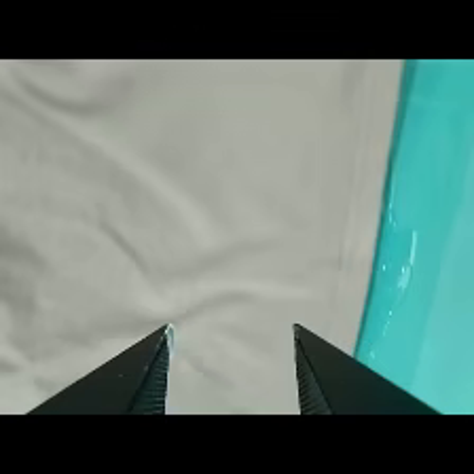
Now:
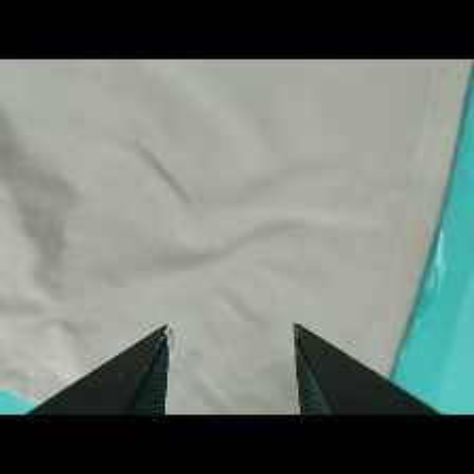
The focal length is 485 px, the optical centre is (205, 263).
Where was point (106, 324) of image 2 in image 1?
hidden
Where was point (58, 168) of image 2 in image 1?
[27, 240]
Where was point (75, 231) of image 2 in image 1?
[44, 298]
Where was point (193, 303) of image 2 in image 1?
hidden
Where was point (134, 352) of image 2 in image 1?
on the gripper
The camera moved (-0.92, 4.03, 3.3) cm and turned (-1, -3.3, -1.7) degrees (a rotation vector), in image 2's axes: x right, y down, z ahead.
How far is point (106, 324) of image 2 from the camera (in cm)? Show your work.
Match in image 1: hidden, so can't triangulate
Depth ≈ 36.1 cm
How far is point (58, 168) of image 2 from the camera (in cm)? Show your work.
Match in image 1: (27, 240)
Lens distortion: small
Without the rotation = (27, 240) rotated by (1, 3.3, 1.7) degrees = (59, 227)
Shift in y = 227 − 168 = 59 px
Pixels from centre = 227 − 263 = -36 px
Depth = (focal length × move down − pixels from centre × move ahead) ÷ shift = (485 × 4.03 − (-36) × 3.3) ÷ 59 = (1954.55 − (-118.8)) ÷ 59 = 2073.35 ÷ 59 = 35.1 cm
